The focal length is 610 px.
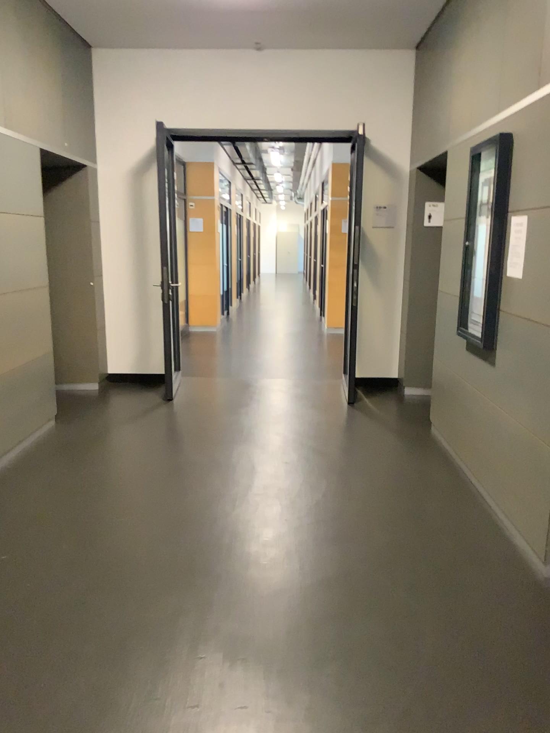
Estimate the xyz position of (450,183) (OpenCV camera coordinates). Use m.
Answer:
(1.18, -1.23, 4.14)

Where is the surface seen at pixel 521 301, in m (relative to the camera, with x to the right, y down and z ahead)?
(1.19, -0.31, 2.96)

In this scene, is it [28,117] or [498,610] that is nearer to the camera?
[498,610]

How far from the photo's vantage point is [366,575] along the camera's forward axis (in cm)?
266

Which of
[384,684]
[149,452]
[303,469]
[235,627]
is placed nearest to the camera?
[384,684]

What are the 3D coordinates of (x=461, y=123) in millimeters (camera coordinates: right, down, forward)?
(1179, -1537, 3885)

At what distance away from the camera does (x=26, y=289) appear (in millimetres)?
4188

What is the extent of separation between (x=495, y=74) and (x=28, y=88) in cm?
301

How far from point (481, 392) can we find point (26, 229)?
3.13 metres

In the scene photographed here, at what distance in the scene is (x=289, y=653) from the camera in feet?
7.10

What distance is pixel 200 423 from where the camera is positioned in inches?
189

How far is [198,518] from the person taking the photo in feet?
10.5

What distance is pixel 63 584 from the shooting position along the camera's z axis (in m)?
2.59

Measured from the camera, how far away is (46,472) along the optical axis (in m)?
3.79

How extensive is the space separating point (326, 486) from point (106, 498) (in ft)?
4.17

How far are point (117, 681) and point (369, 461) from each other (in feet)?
7.80

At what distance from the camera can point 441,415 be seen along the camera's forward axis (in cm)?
447

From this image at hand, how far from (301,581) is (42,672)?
1058 mm

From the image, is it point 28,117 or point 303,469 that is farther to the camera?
point 28,117

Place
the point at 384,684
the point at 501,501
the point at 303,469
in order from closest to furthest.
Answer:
the point at 384,684 → the point at 501,501 → the point at 303,469

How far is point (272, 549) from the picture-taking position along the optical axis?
2877 millimetres

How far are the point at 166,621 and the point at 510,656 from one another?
4.15 ft

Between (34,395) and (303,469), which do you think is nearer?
(303,469)
